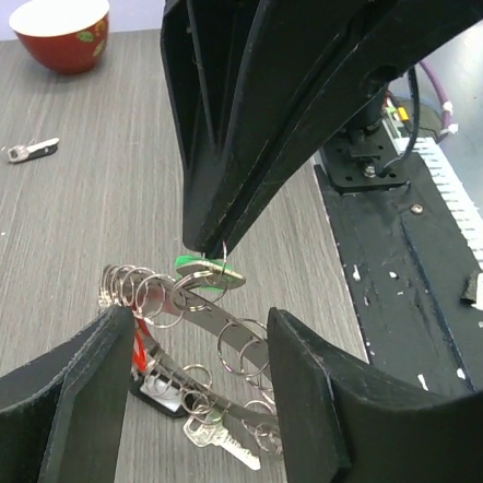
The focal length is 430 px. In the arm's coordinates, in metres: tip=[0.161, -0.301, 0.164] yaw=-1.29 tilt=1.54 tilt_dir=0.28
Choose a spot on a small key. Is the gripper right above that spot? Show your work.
Small key: at (202, 434)
Going straight down, the gripper lands at: (223, 441)
Error right in the picture ≈ -0.013 m
Error up in the picture ≈ 0.004 m
Picture right, in the arm's axes = (cos(yaw), sin(yaw)) = (cos(-1.29), sin(-1.29)) = (0.277, -0.961)
Picture up, in the arm's axes = (-sin(yaw), cos(yaw)) = (0.961, 0.277)
Move = error right × picture right + error up × picture up = -0.013 × (0.277, -0.961) + 0.004 × (0.961, 0.277) = (0.000, 0.014) m
Target = tip + move = (0.161, -0.301) + (0.000, 0.014) = (0.161, -0.287) m
Length of the move = √(0.000² + 0.014²) = 0.014 m
Lined up (within 0.02 m)? 0.014 < 0.02, so yes
